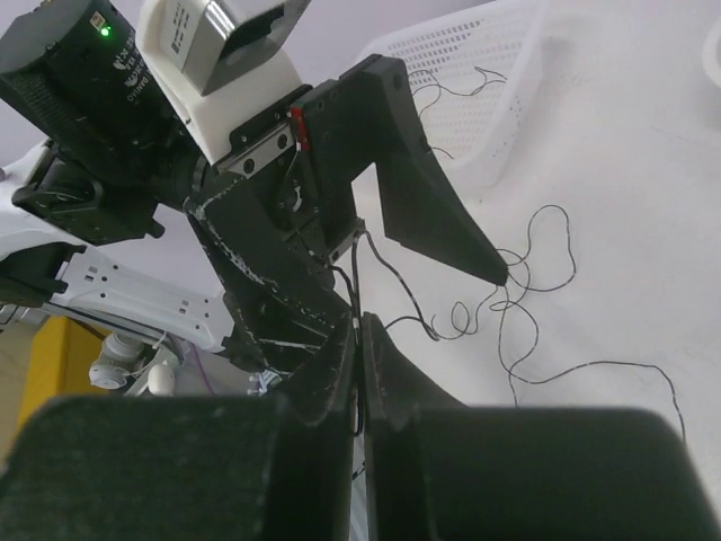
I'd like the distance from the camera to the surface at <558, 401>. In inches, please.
16.8 in
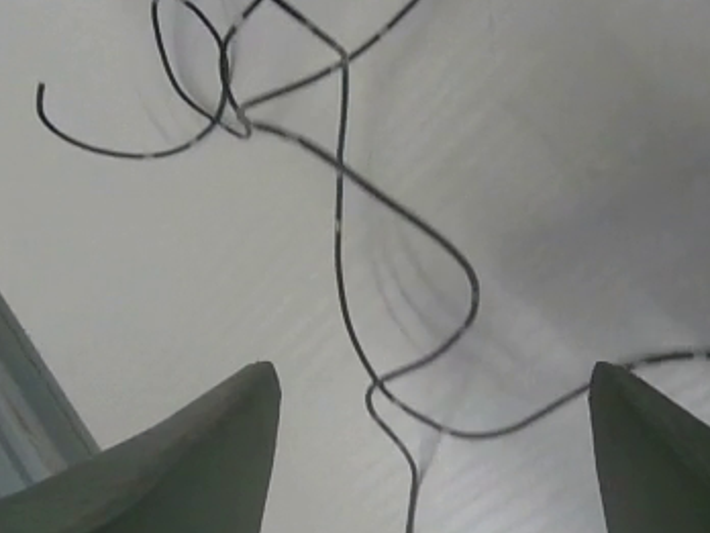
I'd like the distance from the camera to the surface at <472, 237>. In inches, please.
7.3 in
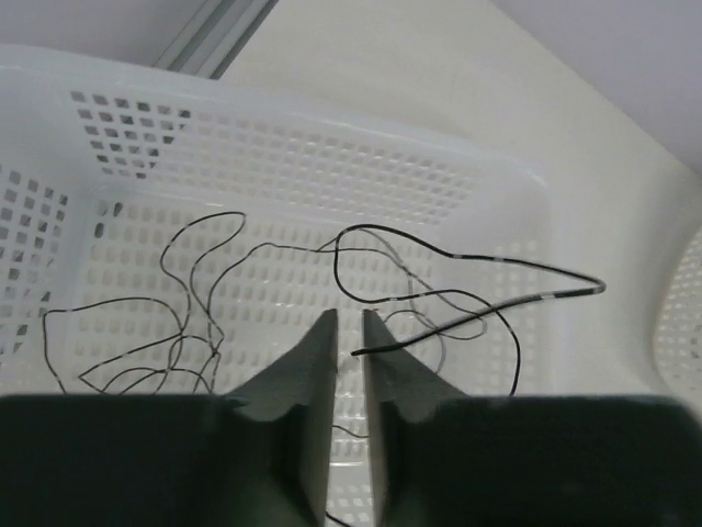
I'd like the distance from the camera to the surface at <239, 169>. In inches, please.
11.2 in
